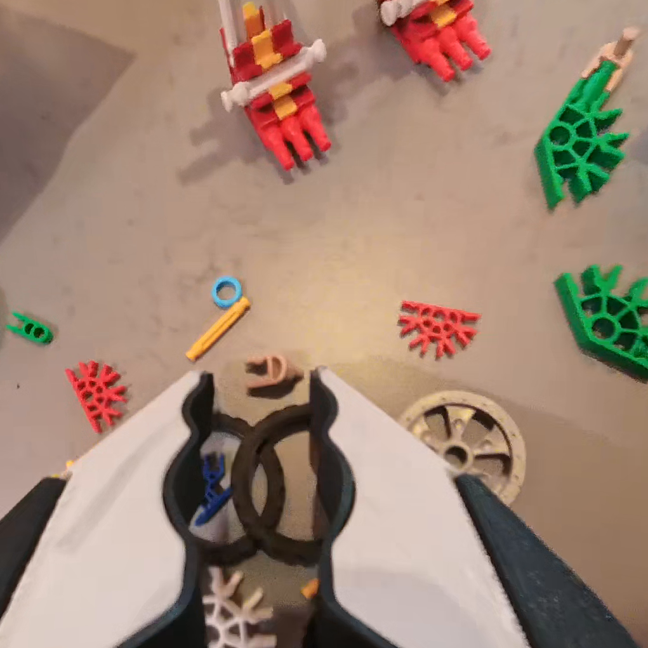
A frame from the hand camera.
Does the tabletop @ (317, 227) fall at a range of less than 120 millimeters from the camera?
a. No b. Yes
a
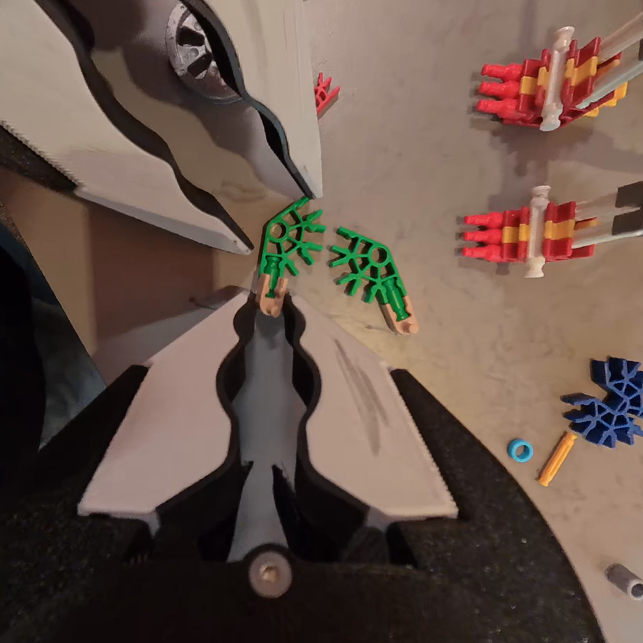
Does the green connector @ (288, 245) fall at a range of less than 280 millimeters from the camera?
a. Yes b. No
a
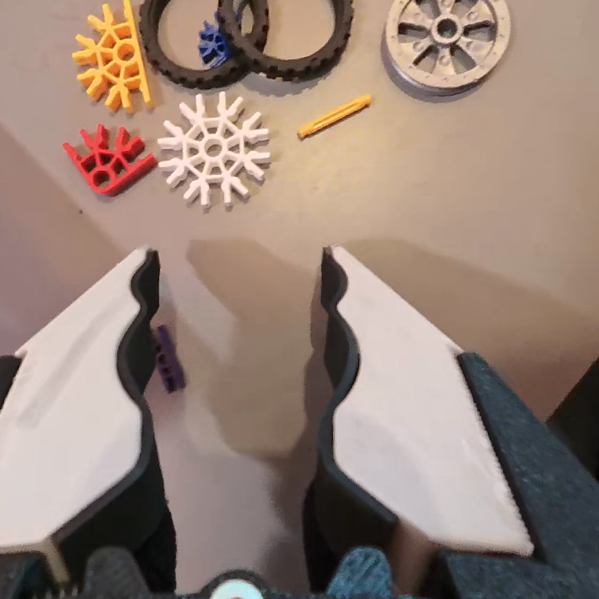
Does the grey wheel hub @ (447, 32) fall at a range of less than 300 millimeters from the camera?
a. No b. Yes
b
